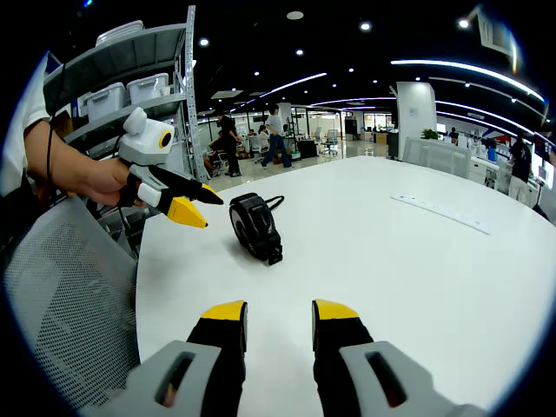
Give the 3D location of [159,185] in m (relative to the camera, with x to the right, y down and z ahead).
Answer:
(-0.149, -0.036, 0.189)

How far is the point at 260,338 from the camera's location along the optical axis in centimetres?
14.8

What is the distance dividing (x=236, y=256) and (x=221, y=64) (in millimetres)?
4288

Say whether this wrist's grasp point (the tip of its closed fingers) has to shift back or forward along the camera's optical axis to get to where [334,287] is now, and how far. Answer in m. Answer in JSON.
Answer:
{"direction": "forward", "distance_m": 0.073}

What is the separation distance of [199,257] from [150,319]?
0.445 ft

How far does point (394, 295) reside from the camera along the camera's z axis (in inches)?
6.58

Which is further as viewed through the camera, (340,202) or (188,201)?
(340,202)

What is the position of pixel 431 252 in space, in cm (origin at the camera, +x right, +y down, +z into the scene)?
(23.6, 5.9, 21.3)

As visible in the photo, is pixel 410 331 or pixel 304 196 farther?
pixel 304 196

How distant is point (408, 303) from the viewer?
15.1 cm

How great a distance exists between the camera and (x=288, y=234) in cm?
31.5

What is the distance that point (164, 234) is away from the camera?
358mm

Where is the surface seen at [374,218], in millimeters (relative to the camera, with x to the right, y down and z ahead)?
(185, 7, 329)

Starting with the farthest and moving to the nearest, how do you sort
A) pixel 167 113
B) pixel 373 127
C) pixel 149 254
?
pixel 373 127
pixel 167 113
pixel 149 254

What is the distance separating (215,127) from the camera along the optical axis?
5015 mm

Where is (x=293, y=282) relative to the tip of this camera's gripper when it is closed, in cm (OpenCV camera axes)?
(1.1, 2.1, 8.9)

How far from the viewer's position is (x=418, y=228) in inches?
10.87

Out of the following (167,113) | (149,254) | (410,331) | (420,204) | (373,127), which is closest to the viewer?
(410,331)

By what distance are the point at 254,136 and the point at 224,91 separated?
67.41 inches

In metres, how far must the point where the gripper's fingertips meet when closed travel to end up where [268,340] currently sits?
0.063

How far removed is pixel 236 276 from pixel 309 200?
0.275 metres

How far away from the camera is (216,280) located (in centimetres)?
22.7

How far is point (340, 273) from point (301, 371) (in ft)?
0.437

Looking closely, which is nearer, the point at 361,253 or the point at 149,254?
the point at 361,253

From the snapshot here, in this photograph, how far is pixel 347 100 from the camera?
15.750 ft

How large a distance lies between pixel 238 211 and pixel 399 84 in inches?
226.60

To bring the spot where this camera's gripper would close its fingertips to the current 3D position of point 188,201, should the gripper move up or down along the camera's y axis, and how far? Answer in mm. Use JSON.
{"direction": "up", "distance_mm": 77}
